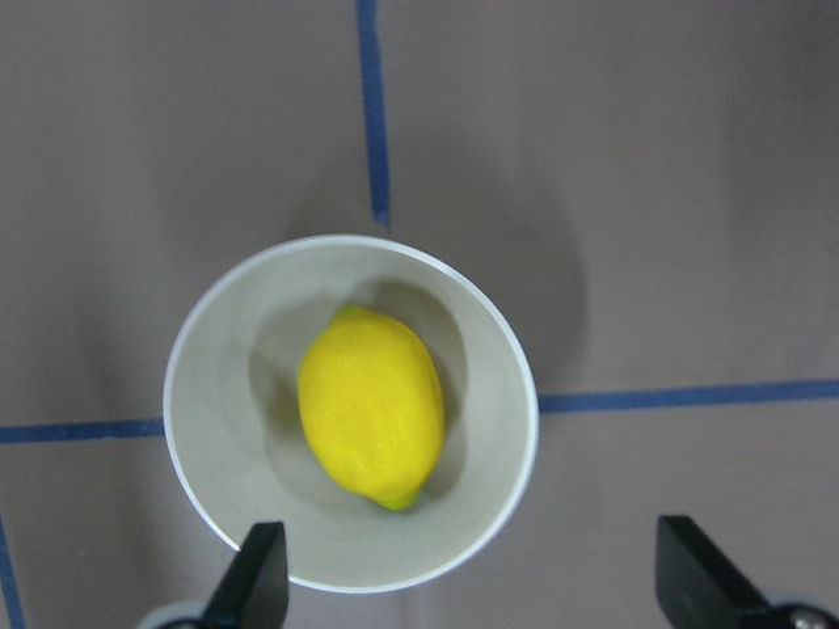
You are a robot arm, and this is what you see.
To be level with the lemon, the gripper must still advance 3.8 inches.
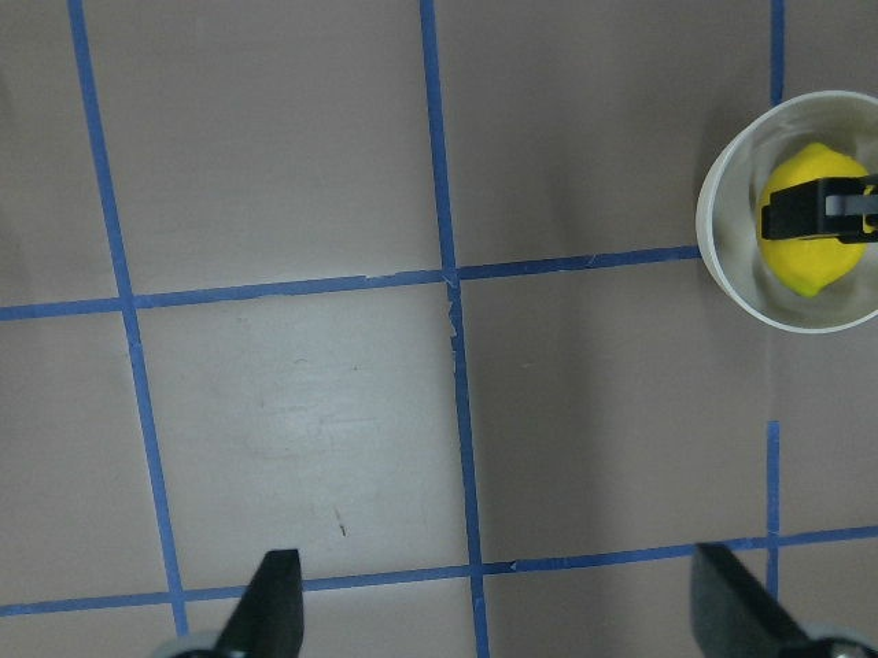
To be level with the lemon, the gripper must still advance 10.6 inches.
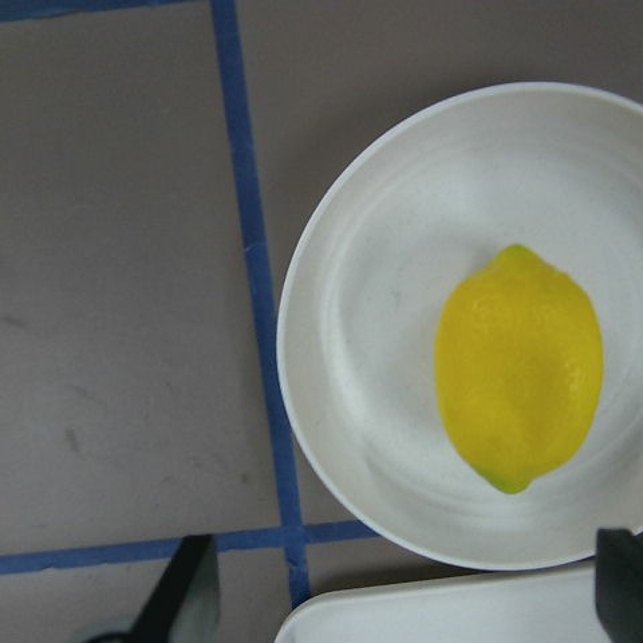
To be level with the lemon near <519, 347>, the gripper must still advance 2.3 inches.
